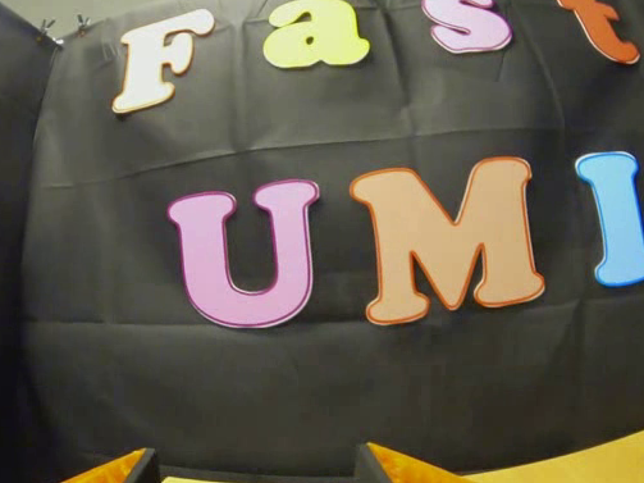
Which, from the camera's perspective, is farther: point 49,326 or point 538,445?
point 49,326

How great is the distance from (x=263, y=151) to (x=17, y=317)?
73.5 centimetres

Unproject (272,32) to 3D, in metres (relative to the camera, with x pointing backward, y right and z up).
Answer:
(-0.846, -0.098, 0.566)

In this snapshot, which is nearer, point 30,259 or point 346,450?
point 346,450

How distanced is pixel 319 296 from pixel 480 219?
0.339 meters

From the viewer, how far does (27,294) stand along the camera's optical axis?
0.828 meters

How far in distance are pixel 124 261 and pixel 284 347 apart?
1.344ft

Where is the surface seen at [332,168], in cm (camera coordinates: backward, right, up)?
(-77.0, 2.2, 15.9)

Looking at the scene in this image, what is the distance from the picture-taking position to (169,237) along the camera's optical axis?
0.802 metres

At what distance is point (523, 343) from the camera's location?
665 millimetres

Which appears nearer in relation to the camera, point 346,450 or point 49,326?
point 346,450

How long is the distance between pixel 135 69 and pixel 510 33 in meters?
0.937

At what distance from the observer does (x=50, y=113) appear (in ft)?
3.037

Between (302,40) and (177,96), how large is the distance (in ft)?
1.083

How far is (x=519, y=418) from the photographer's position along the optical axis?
63.7cm

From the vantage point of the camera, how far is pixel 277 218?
0.771 metres

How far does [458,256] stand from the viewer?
27.79 inches

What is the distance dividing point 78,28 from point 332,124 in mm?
974

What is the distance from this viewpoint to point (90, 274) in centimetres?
81.5

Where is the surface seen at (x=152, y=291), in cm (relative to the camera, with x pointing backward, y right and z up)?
(-78.7, -35.0, -11.8)

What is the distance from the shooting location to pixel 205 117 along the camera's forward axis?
0.836 meters
